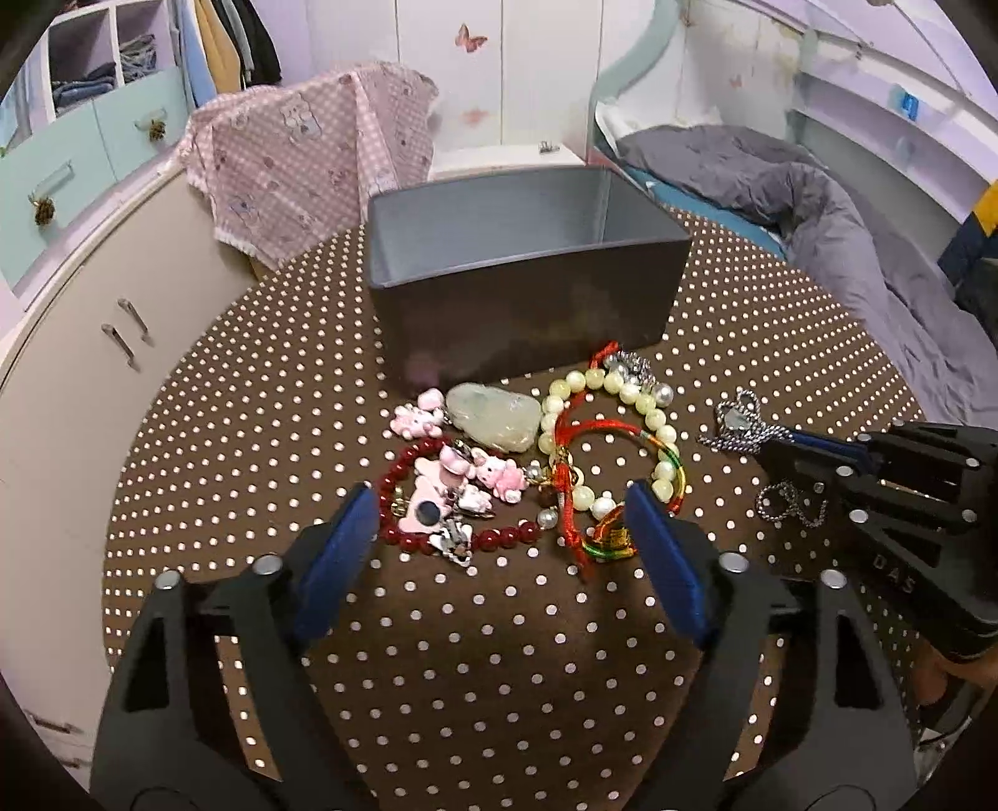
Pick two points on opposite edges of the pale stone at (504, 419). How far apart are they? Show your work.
True size ≈ 4.1 cm
Endpoints: (446, 405), (537, 428)
Size in the image = √((537 - 446)² + (428 - 405)²) = 94 px
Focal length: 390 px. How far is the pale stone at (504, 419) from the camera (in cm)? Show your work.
Distance = focal length × true size / size in the image = 390 × 4.1 / 94 = 17.0 cm
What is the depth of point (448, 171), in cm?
120.3
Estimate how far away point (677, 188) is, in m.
1.008
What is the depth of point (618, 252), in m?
0.145
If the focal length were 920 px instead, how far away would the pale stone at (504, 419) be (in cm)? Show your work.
Distance = focal length × true size / size in the image = 920 × 4.1 / 94 = 40.1 cm
